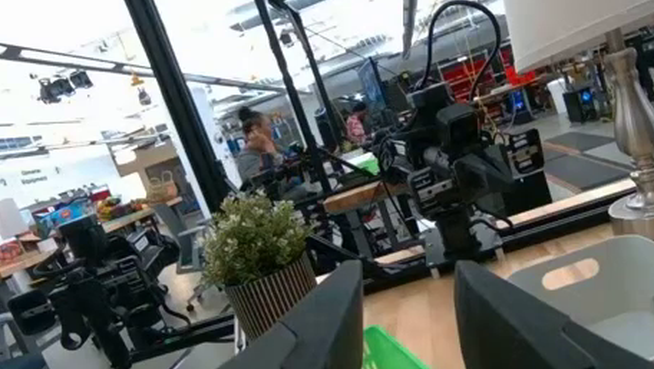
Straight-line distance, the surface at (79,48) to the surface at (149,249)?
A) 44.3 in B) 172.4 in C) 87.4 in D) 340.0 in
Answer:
B
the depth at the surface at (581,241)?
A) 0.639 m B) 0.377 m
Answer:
A
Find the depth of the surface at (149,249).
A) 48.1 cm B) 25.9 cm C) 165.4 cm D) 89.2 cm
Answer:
D
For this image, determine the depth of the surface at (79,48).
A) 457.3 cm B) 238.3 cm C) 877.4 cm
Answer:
A
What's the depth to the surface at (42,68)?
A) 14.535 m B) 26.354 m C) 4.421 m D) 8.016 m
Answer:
C
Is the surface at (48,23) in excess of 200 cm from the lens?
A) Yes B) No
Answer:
A
